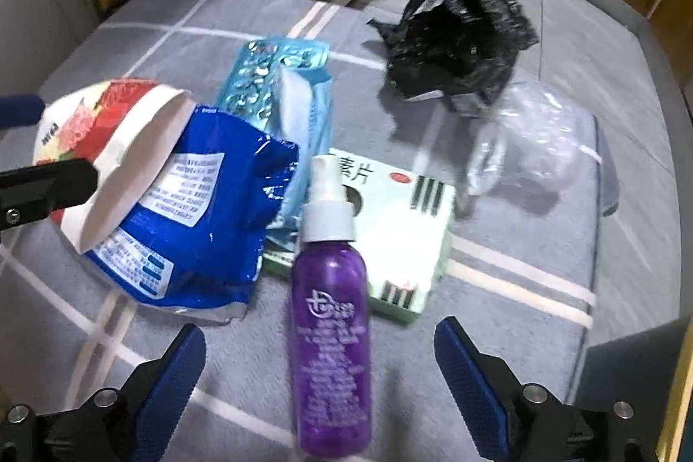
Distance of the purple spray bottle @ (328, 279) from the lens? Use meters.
I'd estimate 0.130 m.

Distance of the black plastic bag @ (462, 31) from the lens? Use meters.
I'd estimate 0.166 m.

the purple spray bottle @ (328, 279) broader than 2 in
no

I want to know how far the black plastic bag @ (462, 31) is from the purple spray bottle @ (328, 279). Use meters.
The distance is about 0.163 m.

